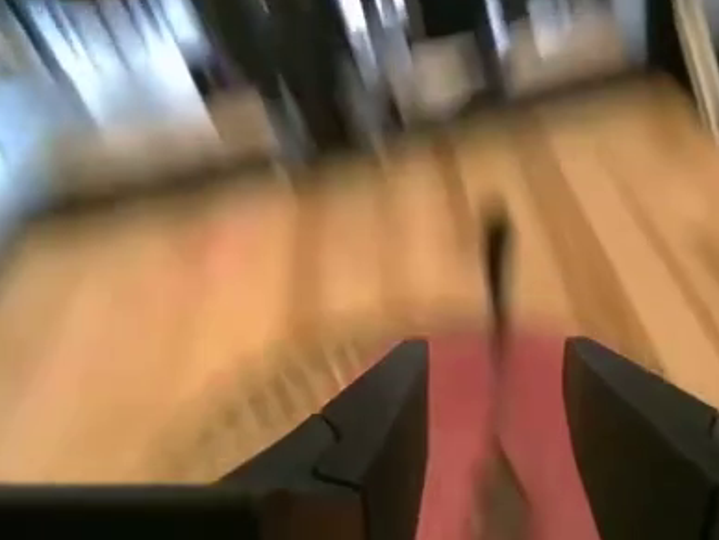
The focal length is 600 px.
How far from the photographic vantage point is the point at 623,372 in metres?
0.084

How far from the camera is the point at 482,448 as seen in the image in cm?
32.4

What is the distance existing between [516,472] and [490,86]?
1.448ft

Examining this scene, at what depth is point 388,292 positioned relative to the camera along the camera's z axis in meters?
0.464

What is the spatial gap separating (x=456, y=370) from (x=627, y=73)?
427 mm

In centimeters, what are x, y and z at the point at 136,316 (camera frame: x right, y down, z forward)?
(-18.3, 3.9, 53.1)

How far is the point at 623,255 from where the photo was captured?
421 millimetres

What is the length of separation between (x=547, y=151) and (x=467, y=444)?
32.1 cm

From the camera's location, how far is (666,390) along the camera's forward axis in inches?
3.02

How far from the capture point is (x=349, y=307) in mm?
464

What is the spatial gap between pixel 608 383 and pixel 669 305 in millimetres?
341

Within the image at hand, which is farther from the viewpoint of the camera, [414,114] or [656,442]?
[414,114]

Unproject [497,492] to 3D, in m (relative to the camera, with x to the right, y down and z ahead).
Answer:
(0.072, 0.116, 0.306)

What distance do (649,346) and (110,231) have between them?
0.528m

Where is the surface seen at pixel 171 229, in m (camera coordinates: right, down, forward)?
(-0.181, -0.040, 0.620)

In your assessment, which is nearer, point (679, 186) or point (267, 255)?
point (679, 186)

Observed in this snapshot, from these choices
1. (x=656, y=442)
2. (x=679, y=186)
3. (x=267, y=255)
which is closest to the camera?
(x=656, y=442)

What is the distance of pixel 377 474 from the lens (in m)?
0.064

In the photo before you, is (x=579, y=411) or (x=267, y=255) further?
(x=267, y=255)

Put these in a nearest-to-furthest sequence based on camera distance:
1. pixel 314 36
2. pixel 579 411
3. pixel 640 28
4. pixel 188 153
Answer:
pixel 579 411
pixel 314 36
pixel 640 28
pixel 188 153

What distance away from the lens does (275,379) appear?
1.385ft

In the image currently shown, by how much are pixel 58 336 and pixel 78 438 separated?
127 millimetres

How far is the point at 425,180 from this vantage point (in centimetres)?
56.1
